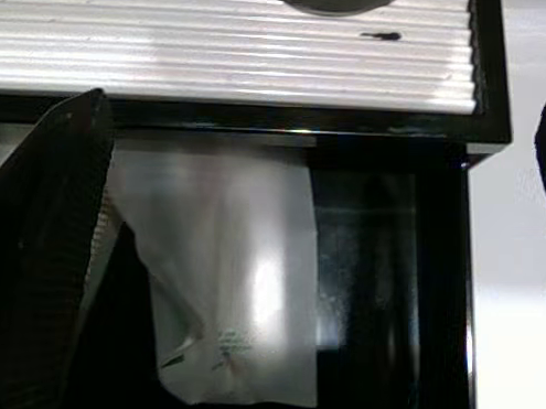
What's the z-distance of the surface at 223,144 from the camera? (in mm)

about 209 mm

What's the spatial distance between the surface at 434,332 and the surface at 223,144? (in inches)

about 3.3 in

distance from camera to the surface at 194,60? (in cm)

about 17.9 cm

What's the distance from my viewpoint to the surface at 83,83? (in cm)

about 17.6 cm

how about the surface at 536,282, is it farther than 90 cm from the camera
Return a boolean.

false

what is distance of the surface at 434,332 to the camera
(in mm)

about 214 mm

